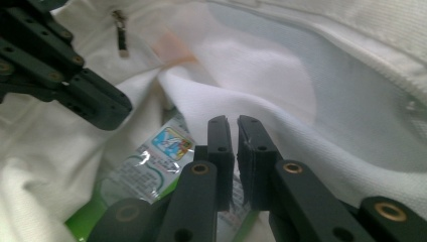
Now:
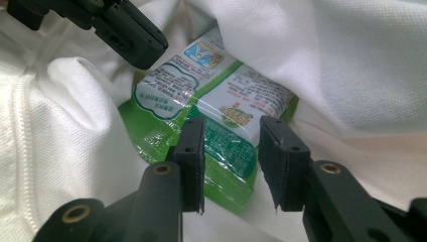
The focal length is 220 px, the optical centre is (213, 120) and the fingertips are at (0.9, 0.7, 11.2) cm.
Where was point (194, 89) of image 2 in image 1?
[158, 190]
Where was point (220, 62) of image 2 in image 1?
[187, 150]
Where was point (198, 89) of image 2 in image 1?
[162, 190]
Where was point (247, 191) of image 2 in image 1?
out of view
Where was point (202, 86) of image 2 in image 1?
[167, 185]
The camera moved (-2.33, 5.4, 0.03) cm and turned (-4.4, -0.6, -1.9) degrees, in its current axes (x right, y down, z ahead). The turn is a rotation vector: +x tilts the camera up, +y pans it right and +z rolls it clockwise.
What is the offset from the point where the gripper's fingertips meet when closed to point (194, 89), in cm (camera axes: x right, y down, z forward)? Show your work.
Match in image 1: (158, 190)
Lens distortion: small
Without the rotation = (158, 190) rotated by (4.4, 0.6, 1.9) degrees = (160, 170)
Shift in y = 170 − 89 = 81 px
Pixels from centre = 170 − 120 = 50 px
Depth = (focal length × move down − pixels from centre × move ahead) ÷ shift = (220 × 5.4 − 50 × 0.03) ÷ 81 = (1188 − 1.5) ÷ 81 = 1186.5 ÷ 81 = 14.6 cm
Right of the camera = (x − centre x) × depth ÷ focal length = (194 − 213) × 14.6 ÷ 220 = -1.3 cm
Down from the camera = (y − centre y) × depth ÷ focal length = (89 − 120) × 14.6 ÷ 220 = -2.1 cm
Offset = (right, down, depth) − fingertips = (-1.3, -2.1, 14.6) − (0.9, 0.7, 11.2) = (-2.2, -2.8, 3.4) cm
Would the fingertips close on that exact spot? no
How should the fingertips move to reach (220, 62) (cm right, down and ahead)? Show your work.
Match in image 1: (187, 150)
Lens distortion: small
Without the rotation = (187, 150) rotated by (4.4, 0.6, 1.9) degrees = (189, 132)
Shift in y = 132 − 62 = 70 px
Pixels from centre = 132 − 120 = 12 px
Depth = (focal length × move down − pixels from centre × move ahead) ÷ shift = (220 × 5.4 − 12 × 0.03) ÷ 70 = (1188 − 0.36) ÷ 70 = 1187.64 ÷ 70 = 17.0 cm
Right of the camera = (x − centre x) × depth ÷ focal length = (220 − 213) × 17.0 ÷ 220 = 0.5 cm
Down from the camera = (y − centre y) × depth ÷ focal length = (62 − 120) × 17.0 ÷ 220 = -4.5 cm
Offset = (right, down, depth) − fingertips = (0.5, -4.5, 17.0) − (0.9, 0.7, 11.2) = (-0.4, -5.2, 5.8) cm
Would the fingertips close on that exact spot? no
